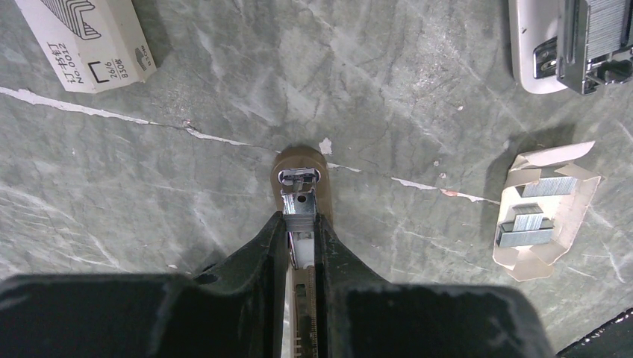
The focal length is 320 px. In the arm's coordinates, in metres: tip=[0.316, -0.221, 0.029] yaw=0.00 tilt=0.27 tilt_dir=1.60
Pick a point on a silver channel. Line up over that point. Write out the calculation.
Silver channel: pixel (301, 206)
Spot straight below the gripper: (303, 204)
Gap right in the image ≈ -0.001 m
Gap up in the image ≈ 0.000 m
Image right, in the arm's axes = (cos(yaw), sin(yaw)) = (cos(0.00), sin(0.00)) = (1.000, 0.000)
Image up, in the arm's axes = (-sin(yaw), cos(yaw)) = (0.000, 1.000)
Move = gap right · image right + gap up · image up = -0.001 · (1.000, 0.000) + 0.000 · (0.000, 1.000) = (-0.001, 0.000) m
Target = tip + move = (0.316, -0.221) + (-0.001, 0.000) = (0.315, -0.221) m
Distance to move = √((-0.001)² + 0.000²) = 0.001 m
Lined up already (within 0.02 m)? 0.001 < 0.02, so yes
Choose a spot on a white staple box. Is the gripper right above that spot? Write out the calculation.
White staple box: pixel (89, 41)
Spot straight below the gripper: (303, 204)
Gap right in the image ≈ -0.066 m
Gap up in the image ≈ 0.078 m
Image right, in the arm's axes = (cos(yaw), sin(yaw)) = (cos(0.00), sin(0.00)) = (1.000, 0.000)
Image up, in the arm's axes = (-sin(yaw), cos(yaw)) = (0.000, 1.000)
Move = gap right · image right + gap up · image up = -0.066 · (1.000, 0.000) + 0.078 · (0.000, 1.000) = (-0.066, 0.078) m
Target = tip + move = (0.316, -0.221) + (-0.066, 0.078) = (0.250, -0.143) m
Distance to move = √((-0.066)² + 0.078²) = 0.102 m
Lined up (within 0.02 m)? 0.102 ≥ 0.02, so no
